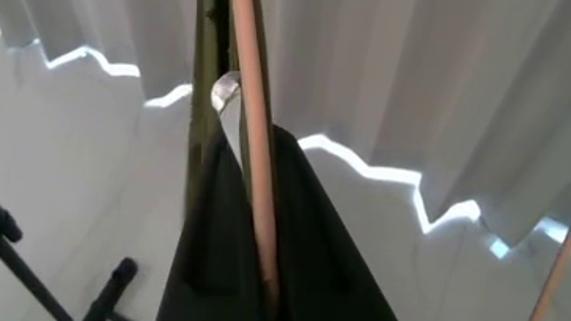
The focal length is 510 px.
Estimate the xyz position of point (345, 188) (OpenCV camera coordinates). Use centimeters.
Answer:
(14.7, 6.9, 133.7)

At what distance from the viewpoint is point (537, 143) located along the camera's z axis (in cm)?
104.4

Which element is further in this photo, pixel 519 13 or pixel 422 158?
pixel 422 158

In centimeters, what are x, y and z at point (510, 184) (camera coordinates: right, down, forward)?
(47.0, 5.1, 115.8)

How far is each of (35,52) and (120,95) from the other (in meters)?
0.357

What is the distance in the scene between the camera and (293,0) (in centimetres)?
104.0

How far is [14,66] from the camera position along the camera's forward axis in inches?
58.83

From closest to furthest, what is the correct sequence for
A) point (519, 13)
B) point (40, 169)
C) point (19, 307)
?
point (519, 13) < point (19, 307) < point (40, 169)

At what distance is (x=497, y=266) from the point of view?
123.8cm

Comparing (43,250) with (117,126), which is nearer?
(43,250)

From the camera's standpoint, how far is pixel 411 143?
124.8 cm

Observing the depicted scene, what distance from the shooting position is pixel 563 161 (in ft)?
3.375

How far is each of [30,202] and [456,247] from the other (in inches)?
41.75

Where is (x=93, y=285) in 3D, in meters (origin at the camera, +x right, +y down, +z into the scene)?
(-0.447, 0.293, 1.138)

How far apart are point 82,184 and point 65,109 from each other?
0.276m

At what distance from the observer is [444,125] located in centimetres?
114.7

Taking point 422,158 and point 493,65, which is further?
point 422,158

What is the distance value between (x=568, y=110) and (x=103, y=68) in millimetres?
1201

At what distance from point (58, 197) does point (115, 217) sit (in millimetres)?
171

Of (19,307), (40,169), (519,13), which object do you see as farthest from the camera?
(40,169)

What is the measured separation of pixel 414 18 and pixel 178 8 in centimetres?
57.5

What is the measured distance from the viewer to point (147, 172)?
132.0 cm

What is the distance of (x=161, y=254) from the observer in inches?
47.09
